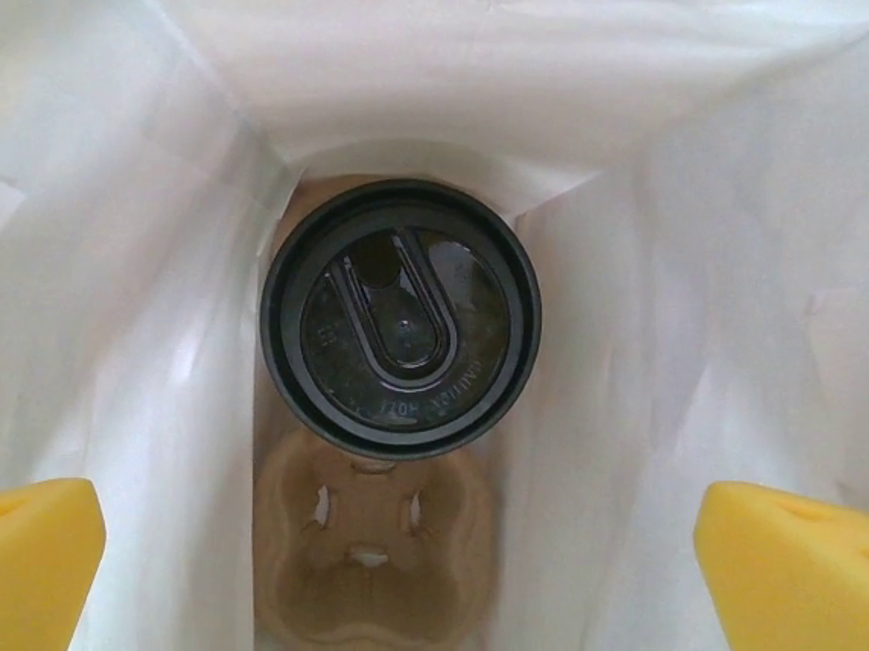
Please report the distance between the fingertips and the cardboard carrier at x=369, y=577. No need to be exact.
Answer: 23 centimeters
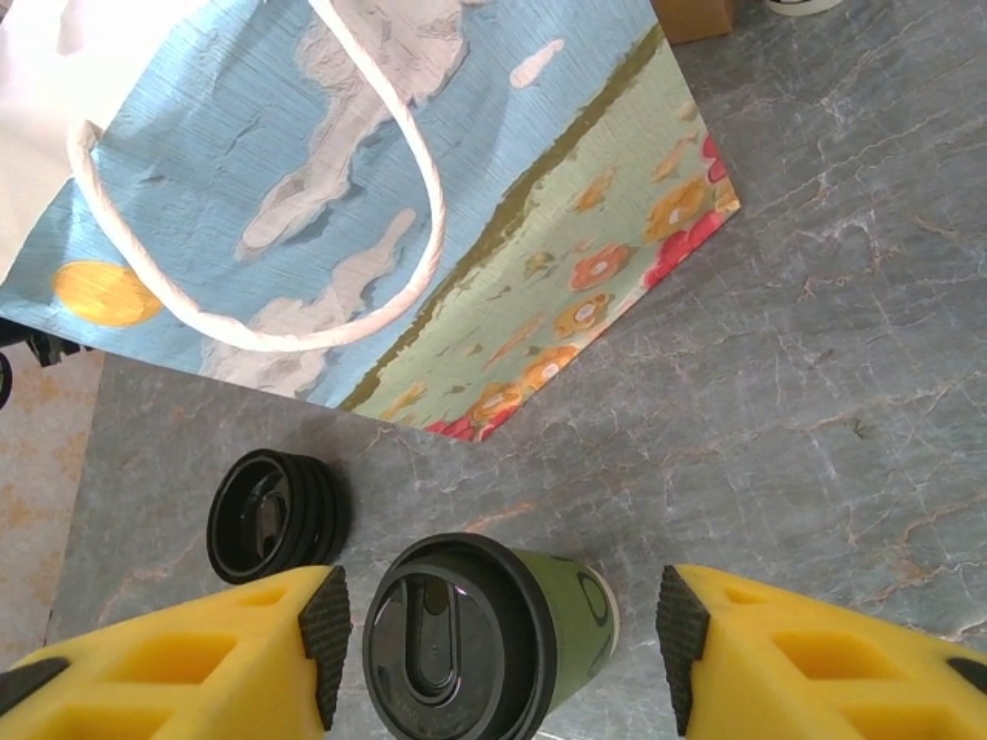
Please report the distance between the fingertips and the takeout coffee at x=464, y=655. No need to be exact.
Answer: 15 centimeters
